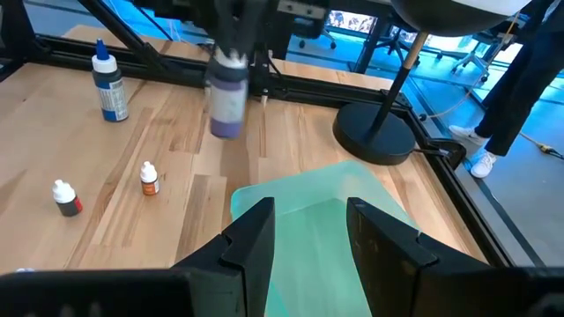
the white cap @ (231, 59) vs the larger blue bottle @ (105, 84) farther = The larger blue bottle.
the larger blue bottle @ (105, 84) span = 11.5 cm.
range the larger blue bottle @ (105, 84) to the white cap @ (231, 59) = 26.5 cm.
